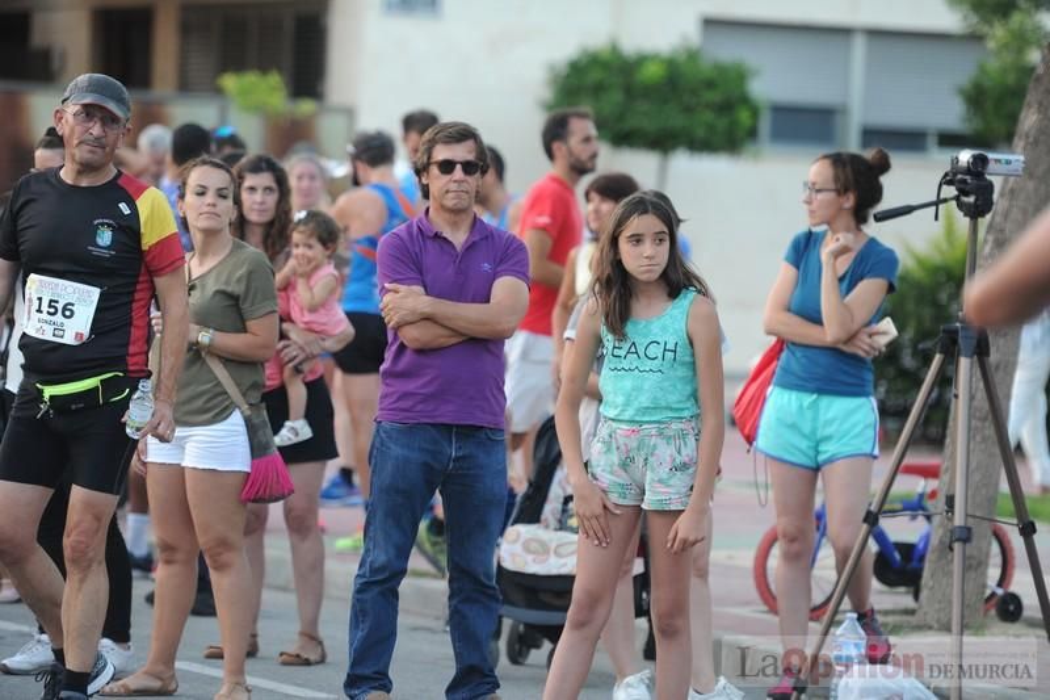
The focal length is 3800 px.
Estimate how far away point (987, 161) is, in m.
13.570
